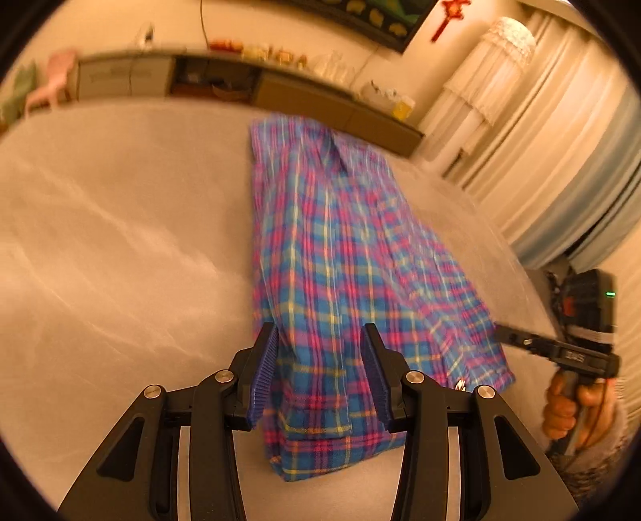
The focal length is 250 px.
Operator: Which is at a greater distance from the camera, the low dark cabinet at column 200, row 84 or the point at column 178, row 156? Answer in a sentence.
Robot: In terms of distance to the camera, between the low dark cabinet at column 200, row 84 and the point at column 178, row 156 the larger belongs to the low dark cabinet at column 200, row 84.
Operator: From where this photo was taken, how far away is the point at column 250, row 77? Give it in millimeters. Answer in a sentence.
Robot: Looking through the camera, the point at column 250, row 77 is about 1087 mm away.
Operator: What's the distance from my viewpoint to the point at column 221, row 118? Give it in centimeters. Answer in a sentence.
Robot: Looking through the camera, the point at column 221, row 118 is about 31.3 cm away.
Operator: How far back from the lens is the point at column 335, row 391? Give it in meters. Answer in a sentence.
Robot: In camera coordinates, the point at column 335, row 391 has a depth of 0.127 m.
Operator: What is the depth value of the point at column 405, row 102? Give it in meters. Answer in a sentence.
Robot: The range from the camera to the point at column 405, row 102 is 1.476 m.
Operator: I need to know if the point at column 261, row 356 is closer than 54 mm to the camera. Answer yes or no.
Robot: no
